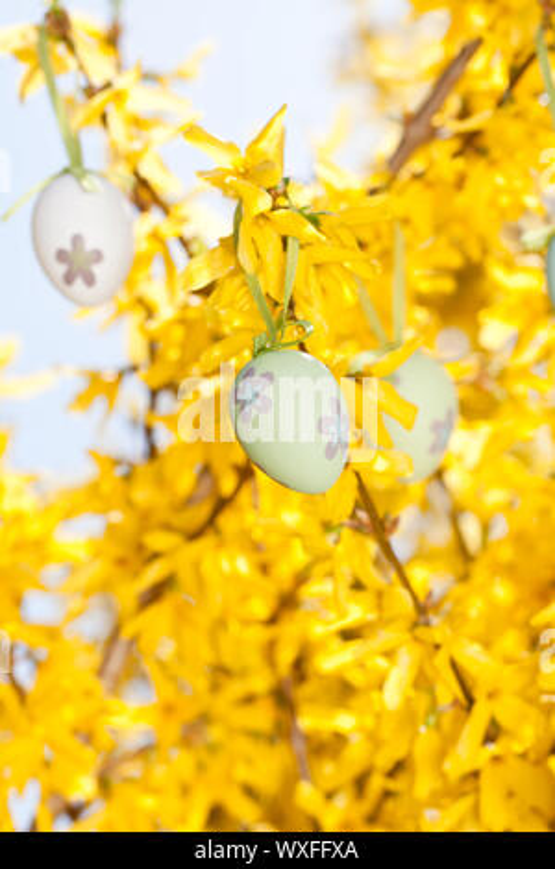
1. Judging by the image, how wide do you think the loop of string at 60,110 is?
Roughly 0.2 inches
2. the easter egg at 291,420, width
Roughly 1.6 inches
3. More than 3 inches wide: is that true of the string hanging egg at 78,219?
No
